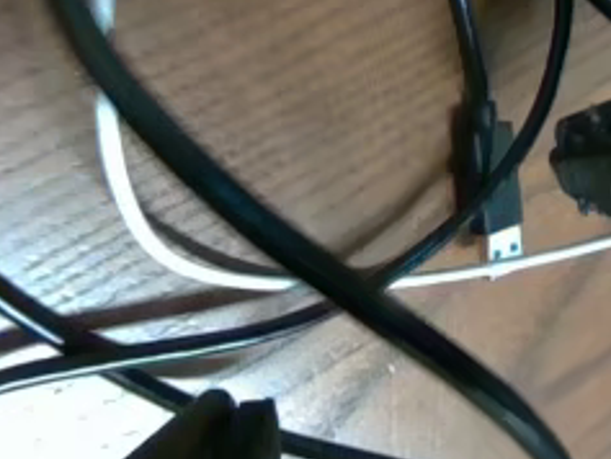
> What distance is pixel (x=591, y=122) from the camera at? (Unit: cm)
16.9 cm
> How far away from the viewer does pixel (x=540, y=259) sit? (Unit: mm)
234 mm
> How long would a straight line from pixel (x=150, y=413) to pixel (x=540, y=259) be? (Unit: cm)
11.2 cm
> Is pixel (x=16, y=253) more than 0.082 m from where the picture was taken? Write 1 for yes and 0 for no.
1
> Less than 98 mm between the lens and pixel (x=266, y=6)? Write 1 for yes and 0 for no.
0
